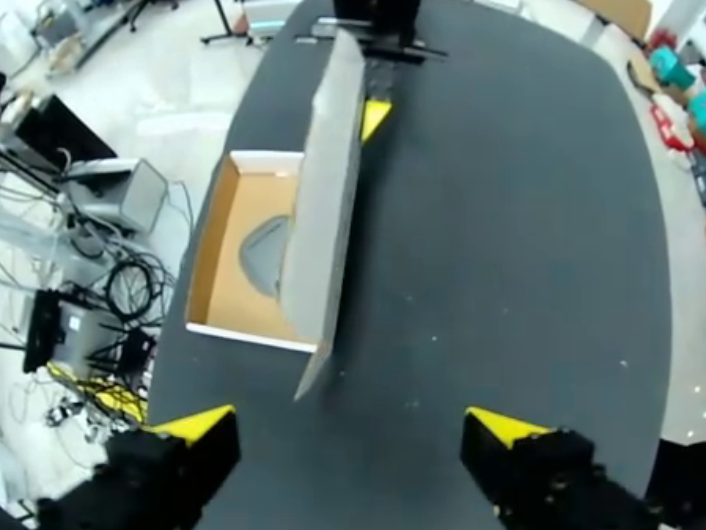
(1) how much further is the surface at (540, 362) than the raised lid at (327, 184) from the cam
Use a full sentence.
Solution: The depth offset of the surface at (540, 362) relative to the raised lid at (327, 184) is 14.2 cm.
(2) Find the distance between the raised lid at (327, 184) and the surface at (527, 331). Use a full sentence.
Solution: The Euclidean distance from the raised lid at (327, 184) to the surface at (527, 331) measures 28.1 cm.
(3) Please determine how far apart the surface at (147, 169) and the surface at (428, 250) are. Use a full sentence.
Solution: The estimated distance from the surface at (428, 250) to the surface at (147, 169) is 106.7 cm.
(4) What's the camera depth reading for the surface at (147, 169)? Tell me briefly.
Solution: The surface at (147, 169) is at a depth of 96.6 cm.
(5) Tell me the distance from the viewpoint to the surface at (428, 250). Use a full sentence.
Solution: From the lens, the surface at (428, 250) is about 35.0 cm away.
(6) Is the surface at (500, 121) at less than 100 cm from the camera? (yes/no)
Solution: Yes
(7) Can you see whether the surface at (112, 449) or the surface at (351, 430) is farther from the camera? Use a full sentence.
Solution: Of the surface at (112, 449) and the surface at (351, 430), the camera is farther from the surface at (351, 430).
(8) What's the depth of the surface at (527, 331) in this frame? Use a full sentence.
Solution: The surface at (527, 331) appears at a camera distance of 32.4 cm.
